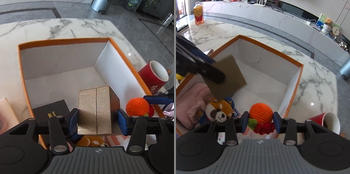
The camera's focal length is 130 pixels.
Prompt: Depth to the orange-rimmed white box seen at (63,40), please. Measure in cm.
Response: 23

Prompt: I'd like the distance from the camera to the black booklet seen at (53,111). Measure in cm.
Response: 24

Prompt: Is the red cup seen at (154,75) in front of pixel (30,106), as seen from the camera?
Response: No.

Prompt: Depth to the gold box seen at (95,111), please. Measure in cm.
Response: 14

